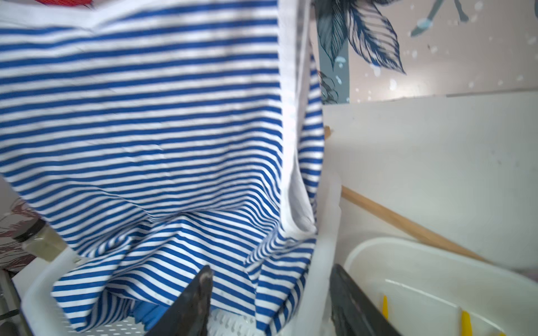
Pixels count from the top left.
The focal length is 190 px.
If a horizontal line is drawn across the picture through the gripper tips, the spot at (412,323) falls below it.
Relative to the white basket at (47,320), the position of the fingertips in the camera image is higher.
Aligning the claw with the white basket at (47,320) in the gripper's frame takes 23.4 centimeters to the left and 13.6 centimeters down.
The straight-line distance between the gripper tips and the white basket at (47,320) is 27.4 centimeters.
